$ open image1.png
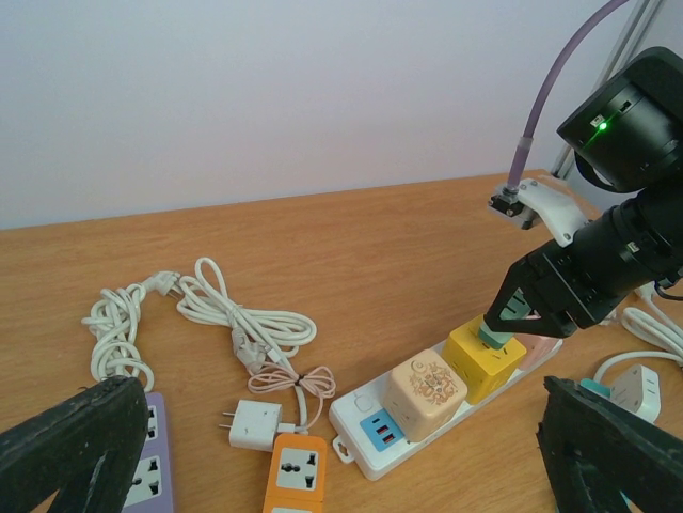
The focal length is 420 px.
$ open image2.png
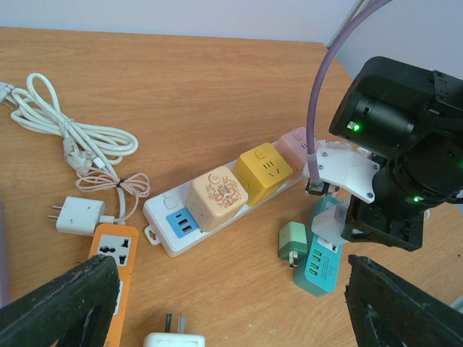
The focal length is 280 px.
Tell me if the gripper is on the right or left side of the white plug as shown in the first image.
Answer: left
